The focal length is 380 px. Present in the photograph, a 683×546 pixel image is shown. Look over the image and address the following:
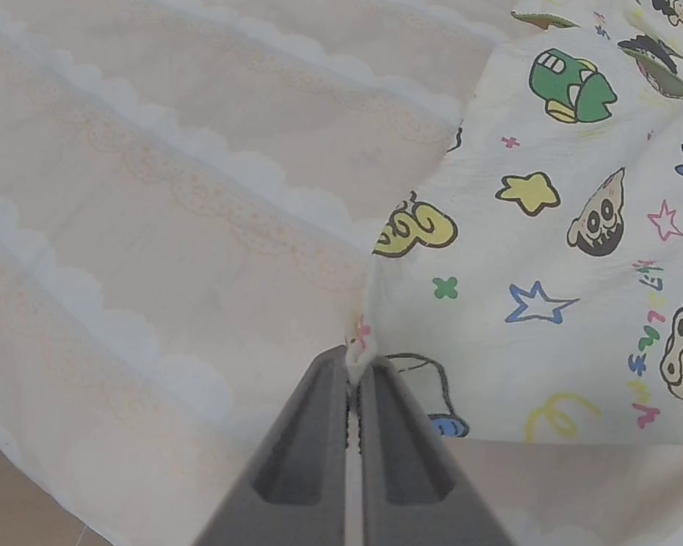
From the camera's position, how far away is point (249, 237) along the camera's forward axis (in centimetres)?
14.1

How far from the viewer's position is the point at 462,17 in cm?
19.0

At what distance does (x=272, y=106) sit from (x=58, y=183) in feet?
0.336

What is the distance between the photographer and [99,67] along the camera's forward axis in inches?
6.23

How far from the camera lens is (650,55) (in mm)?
156

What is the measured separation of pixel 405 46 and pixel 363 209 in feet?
0.337

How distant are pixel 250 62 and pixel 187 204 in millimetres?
82

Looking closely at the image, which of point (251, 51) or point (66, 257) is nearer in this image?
point (66, 257)

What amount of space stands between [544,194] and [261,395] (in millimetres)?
117

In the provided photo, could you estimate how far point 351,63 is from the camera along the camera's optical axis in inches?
6.71

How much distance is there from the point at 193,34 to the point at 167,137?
2.80 inches

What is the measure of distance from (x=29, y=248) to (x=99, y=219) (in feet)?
0.111

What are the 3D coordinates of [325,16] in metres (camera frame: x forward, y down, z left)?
(0.181, -0.142, 0.010)

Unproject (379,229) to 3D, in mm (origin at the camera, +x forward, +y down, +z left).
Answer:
(146, -16, -15)

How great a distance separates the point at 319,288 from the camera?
0.138 metres

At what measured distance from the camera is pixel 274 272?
5.45 inches

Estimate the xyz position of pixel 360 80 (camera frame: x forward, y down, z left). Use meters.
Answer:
(0.168, -0.092, -0.009)

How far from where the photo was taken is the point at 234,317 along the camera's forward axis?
133mm

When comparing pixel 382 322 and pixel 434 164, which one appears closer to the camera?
pixel 382 322

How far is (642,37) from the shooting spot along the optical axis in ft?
0.569

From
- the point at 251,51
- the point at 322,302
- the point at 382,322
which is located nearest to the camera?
the point at 382,322

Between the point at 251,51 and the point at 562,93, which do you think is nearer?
the point at 562,93

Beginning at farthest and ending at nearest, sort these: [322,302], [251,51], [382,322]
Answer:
[251,51] → [322,302] → [382,322]
